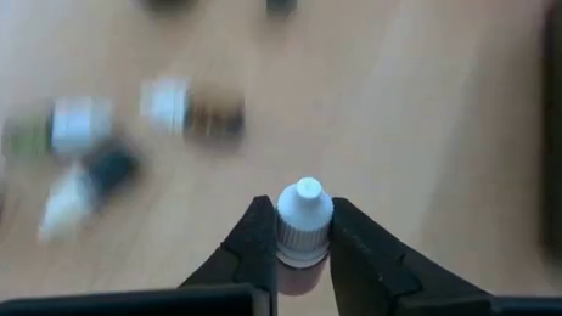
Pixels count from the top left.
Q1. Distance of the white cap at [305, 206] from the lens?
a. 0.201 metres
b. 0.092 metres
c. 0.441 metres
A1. b

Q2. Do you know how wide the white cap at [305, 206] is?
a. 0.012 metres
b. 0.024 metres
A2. a

